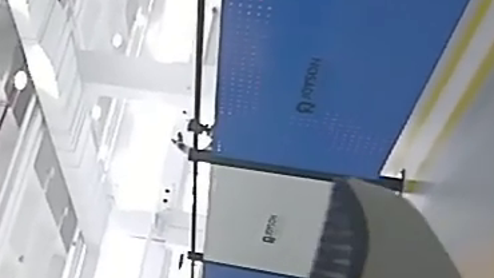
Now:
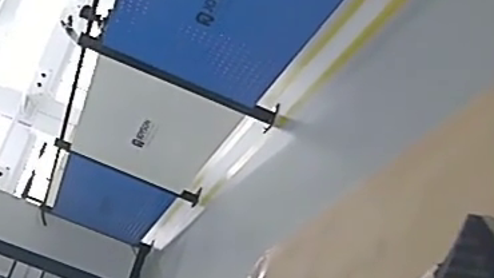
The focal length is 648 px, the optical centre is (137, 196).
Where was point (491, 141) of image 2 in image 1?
out of view
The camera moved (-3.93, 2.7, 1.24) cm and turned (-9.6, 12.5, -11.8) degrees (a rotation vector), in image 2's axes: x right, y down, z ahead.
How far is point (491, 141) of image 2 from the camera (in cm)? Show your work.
Same point in image 1: out of view, so can't triangulate
Depth by eye ≈ 20.3 cm
